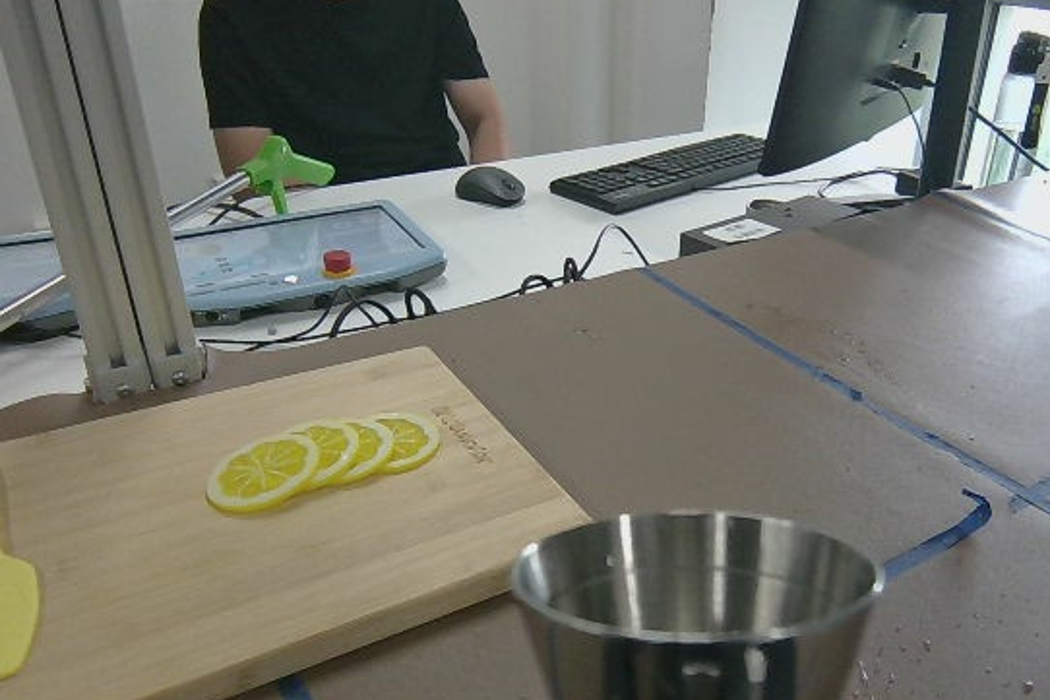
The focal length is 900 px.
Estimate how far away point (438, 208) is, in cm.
124.1
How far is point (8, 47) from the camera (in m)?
0.462
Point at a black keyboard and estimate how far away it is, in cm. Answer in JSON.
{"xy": [617, 189], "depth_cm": 128.6}
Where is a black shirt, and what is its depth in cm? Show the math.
Pixel: (341, 76)
Edges: (202, 77), (475, 48)
Size in the image = sqrt((475 - 202)^2 + (77 - 48)^2) = 275 px
True size: about 47.0 cm
Depth = focal length * true size / size in the image = 900 * 47.0 / 275 = 153.8 cm
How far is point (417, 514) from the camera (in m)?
0.460
